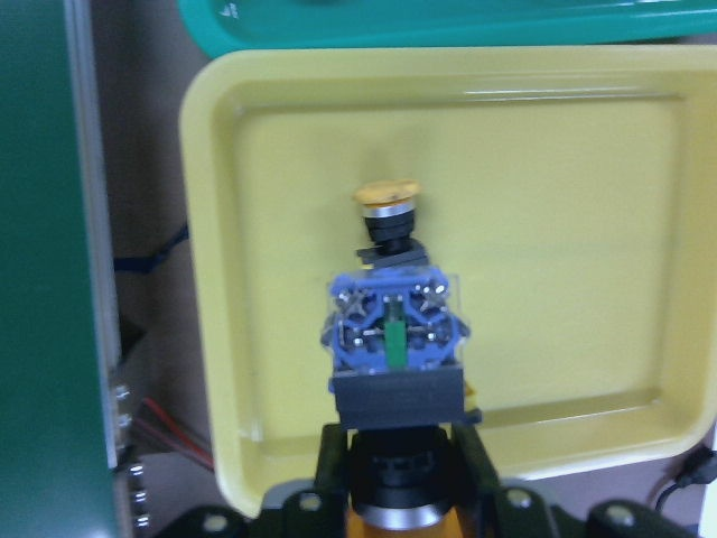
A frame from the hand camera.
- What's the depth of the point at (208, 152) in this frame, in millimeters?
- 257 mm
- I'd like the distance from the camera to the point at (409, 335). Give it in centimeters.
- 14.1 cm
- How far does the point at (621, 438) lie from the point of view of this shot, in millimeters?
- 349 mm
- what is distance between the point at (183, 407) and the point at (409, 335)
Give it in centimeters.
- 22.2 cm
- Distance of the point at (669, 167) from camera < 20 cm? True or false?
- False
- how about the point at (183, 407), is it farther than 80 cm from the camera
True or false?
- False
